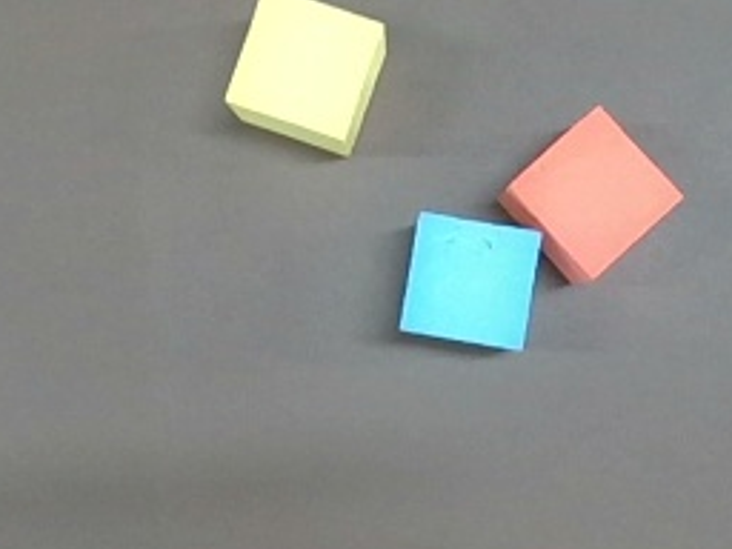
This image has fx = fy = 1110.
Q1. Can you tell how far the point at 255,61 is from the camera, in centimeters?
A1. 54.8 cm.

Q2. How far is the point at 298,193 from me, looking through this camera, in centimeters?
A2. 60.5 cm.

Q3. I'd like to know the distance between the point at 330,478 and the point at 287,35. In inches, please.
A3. 9.2 in.

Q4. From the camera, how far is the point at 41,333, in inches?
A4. 23.9 in.

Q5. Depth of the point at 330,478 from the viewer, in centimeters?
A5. 59.7 cm.

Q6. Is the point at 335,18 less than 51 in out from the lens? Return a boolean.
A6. True

